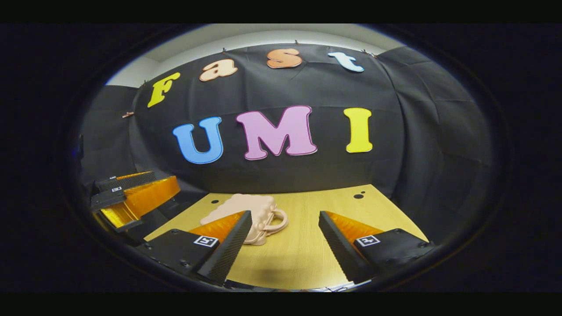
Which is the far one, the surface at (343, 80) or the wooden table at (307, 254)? the surface at (343, 80)
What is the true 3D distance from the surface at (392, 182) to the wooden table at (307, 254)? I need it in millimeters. 770 millimeters
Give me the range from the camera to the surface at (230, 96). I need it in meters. 0.482 meters
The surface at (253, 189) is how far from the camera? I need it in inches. 27.2 inches
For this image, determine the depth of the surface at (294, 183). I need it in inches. 26.1 inches
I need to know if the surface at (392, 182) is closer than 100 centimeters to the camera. yep
